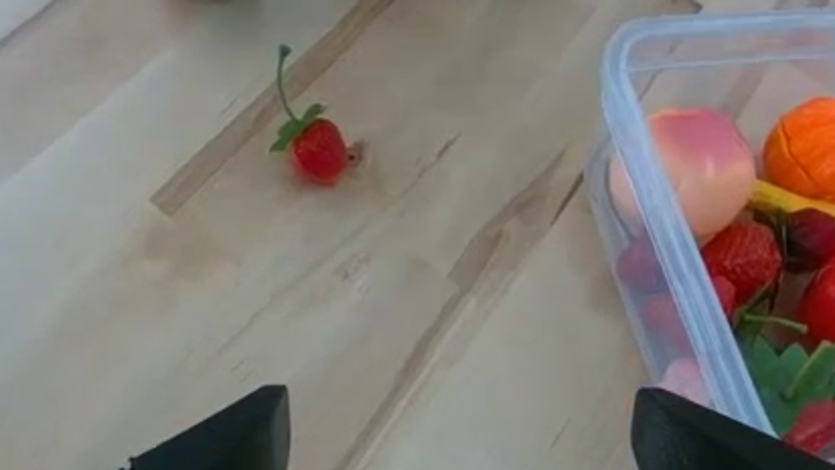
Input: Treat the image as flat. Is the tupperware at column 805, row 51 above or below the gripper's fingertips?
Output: Above.
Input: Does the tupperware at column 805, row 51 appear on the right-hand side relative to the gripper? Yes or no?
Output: Yes.
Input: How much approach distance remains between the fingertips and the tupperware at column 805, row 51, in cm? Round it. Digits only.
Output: 19
